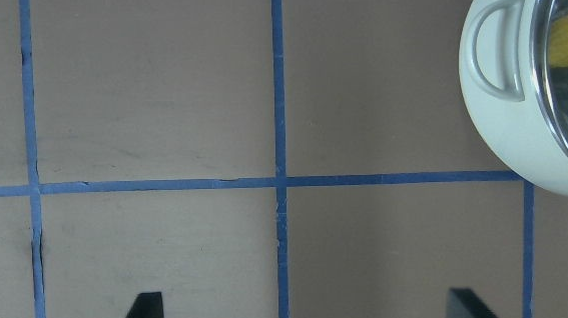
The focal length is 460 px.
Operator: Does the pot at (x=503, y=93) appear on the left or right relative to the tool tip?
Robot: right
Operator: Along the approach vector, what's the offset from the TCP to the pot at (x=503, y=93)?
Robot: 17.0 cm
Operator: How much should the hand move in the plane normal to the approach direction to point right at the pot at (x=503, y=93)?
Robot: 15.4 cm right / 6.9 cm up
